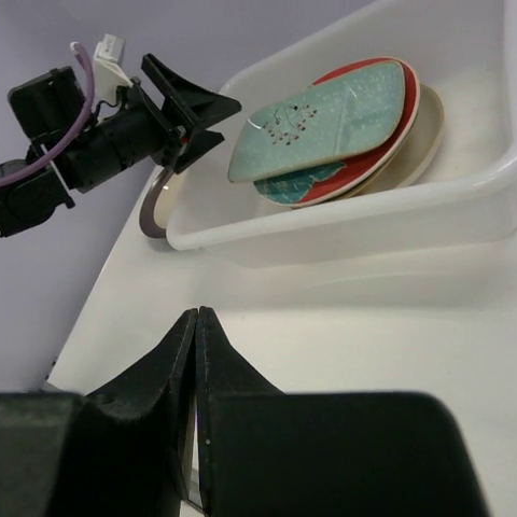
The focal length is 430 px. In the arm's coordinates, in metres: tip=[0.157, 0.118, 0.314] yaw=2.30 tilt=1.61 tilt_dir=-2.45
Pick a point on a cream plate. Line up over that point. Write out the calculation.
Cream plate: at (424, 134)
Going straight down, the gripper lands at: (459, 491)
Gap right in the picture ≈ 0.106 m, ignoring height (the point only appears left of the landing spot because of the viewpoint)
Gap up in the picture ≈ 0.327 m
Picture right, in the arm's axes = (cos(yaw), sin(yaw)) = (cos(2.30), sin(2.30)) = (-0.666, 0.746)
Picture up, in the arm's axes = (-sin(yaw), cos(yaw)) = (-0.746, -0.666)
Move = gap right × picture right + gap up × picture up = 0.106 × (-0.666, 0.746) + 0.327 × (-0.746, -0.666) = (-0.315, -0.139) m
New position = tip + move = (0.157, 0.118) + (-0.315, -0.139) = (-0.158, -0.021) m
Distance to move = √((-0.315)² + (-0.139)²) = 0.344 m
Lined up already (within 0.02 m)? 0.344 ≥ 0.02, so no
